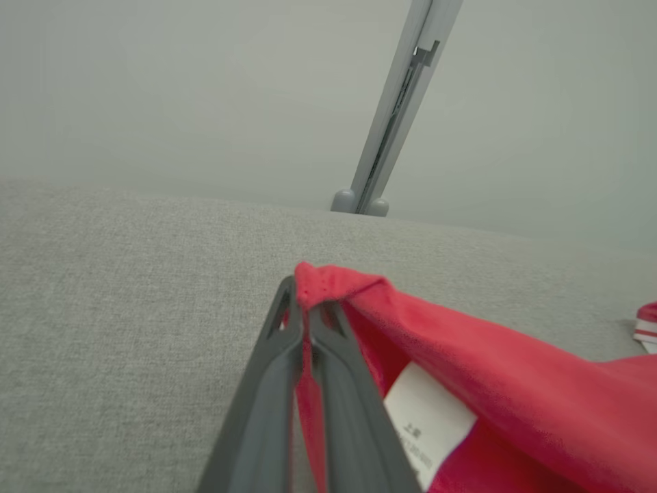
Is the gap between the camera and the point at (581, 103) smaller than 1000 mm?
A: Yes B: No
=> A
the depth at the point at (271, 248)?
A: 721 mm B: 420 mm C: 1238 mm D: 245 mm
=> D
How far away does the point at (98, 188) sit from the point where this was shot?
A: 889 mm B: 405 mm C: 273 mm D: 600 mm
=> C
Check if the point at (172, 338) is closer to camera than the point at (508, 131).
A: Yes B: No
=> A
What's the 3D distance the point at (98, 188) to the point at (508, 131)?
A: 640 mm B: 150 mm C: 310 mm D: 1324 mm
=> A
